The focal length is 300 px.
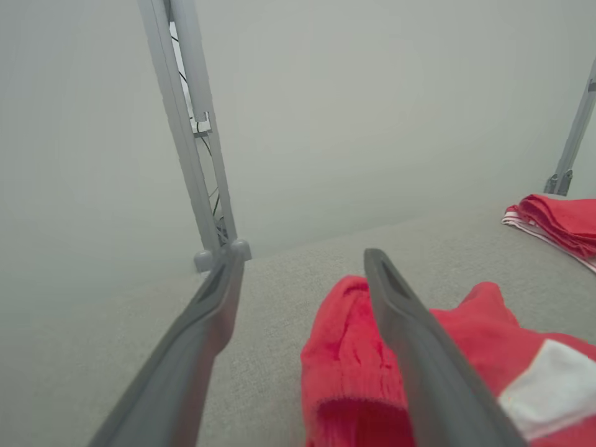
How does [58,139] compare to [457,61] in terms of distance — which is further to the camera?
[457,61]

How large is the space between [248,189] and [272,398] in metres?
0.464

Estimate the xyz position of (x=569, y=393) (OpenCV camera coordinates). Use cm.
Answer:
(10.6, 6.7, 10.8)

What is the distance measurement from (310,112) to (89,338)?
0.492m

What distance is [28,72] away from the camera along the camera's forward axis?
0.422 metres

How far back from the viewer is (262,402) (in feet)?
0.664

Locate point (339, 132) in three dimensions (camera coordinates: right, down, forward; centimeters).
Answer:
(8.4, -18.3, 62.3)

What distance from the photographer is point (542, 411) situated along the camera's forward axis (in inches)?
4.22

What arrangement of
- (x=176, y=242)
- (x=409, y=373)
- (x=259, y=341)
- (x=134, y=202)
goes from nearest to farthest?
1. (x=409, y=373)
2. (x=259, y=341)
3. (x=134, y=202)
4. (x=176, y=242)

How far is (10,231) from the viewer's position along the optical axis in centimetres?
49.6

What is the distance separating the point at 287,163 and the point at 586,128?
890mm

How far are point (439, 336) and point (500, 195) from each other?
0.958 m

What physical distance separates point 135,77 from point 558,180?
3.666 feet

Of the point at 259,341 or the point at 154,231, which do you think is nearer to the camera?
the point at 259,341

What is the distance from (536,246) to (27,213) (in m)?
0.735

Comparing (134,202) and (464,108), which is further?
(464,108)

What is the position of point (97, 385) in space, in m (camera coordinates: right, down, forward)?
(-0.153, 0.124, 0.228)

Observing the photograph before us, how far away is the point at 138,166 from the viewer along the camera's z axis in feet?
1.713

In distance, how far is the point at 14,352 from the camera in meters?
0.271

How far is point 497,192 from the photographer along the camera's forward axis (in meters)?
0.842

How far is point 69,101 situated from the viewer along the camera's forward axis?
45.3 centimetres

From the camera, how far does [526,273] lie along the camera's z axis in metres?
0.299

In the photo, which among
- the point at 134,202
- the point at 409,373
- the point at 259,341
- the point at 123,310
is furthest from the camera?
the point at 134,202
